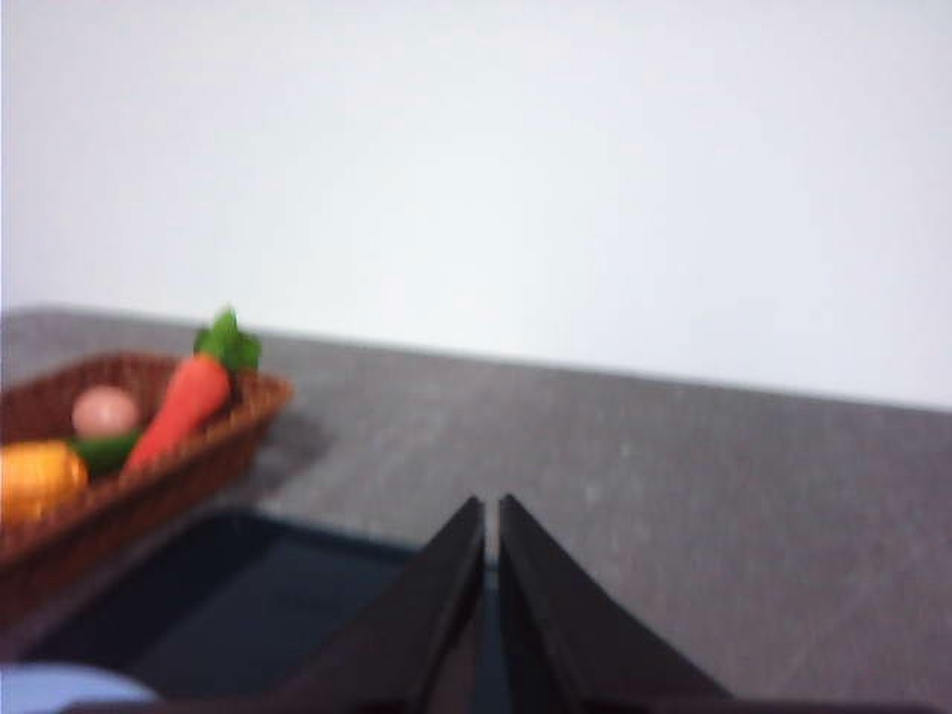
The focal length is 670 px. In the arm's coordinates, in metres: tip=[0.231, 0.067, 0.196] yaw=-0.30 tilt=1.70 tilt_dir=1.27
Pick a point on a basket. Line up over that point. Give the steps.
Basket: at (134, 475)
Going straight down, the gripper lands: below the picture
Offset right in the picture ≈ -0.203 m
Offset up in the picture ≈ 0.248 m
Picture right, in the arm's axes = (cos(yaw), sin(yaw)) = (cos(-0.30), sin(-0.30)) = (0.955, -0.296)
Picture up, in the arm's axes = (-sin(yaw), cos(yaw)) = (0.296, 0.955)
Move = offset right × picture right + offset up × picture up = -0.203 × (0.955, -0.296) + 0.248 × (0.296, 0.955) = (-0.120, 0.297) m
New position = tip + move = (0.231, 0.067) + (-0.120, 0.297) = (0.111, 0.364) m
Length of the move = √((-0.120)² + 0.297²) = 0.320 m
Lined up to begin with (within 0.02 m)? 0.320 ≥ 0.02, so no
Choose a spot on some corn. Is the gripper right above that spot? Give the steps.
Corn: at (36, 478)
Going straight down, the gripper lands: below the picture
Offset right in the picture ≈ -0.274 m
Offset up in the picture ≈ 0.267 m
Picture right, in the arm's axes = (cos(yaw), sin(yaw)) = (cos(-0.30), sin(-0.30)) = (0.955, -0.296)
Picture up, in the arm's axes = (-sin(yaw), cos(yaw)) = (0.296, 0.955)
Move = offset right × picture right + offset up × picture up = -0.274 × (0.955, -0.296) + 0.267 × (0.296, 0.955) = (-0.183, 0.336) m
New position = tip + move = (0.231, 0.067) + (-0.183, 0.336) = (0.048, 0.403) m
Length of the move = √((-0.183)² + 0.336²) = 0.383 m
Lined up (within 0.02 m)? 0.383 ≥ 0.02, so no
